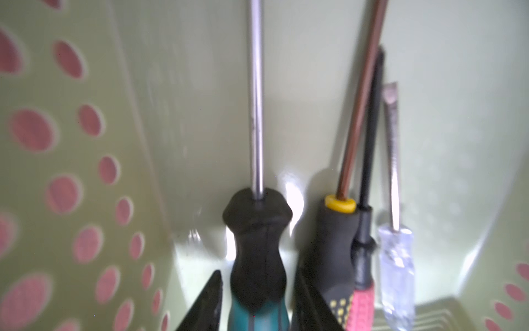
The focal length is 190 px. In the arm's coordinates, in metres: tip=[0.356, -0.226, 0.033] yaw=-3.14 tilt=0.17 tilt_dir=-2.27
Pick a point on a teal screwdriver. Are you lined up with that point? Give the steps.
Teal screwdriver: pixel (258, 211)
Where the gripper would land: (261, 273)
Offset right in the picture ≈ -0.002 m
Offset up in the picture ≈ 0.037 m
Picture right, in the arm's axes = (cos(yaw), sin(yaw)) = (cos(-3.14), sin(-3.14)) = (-1.000, -0.002)
Picture up, in the arm's axes = (-sin(yaw), cos(yaw)) = (0.002, -1.000)
Move = offset right × picture right + offset up × picture up = -0.002 × (-1.000, -0.002) + 0.037 × (0.002, -1.000) = (0.002, -0.037) m
New position = tip + move = (0.356, -0.226) + (0.002, -0.037) = (0.358, -0.263) m
Length of the move = √(0.002² + (-0.037)²) = 0.037 m
Lined up (within 0.02 m)? 0.037 ≥ 0.02, so no
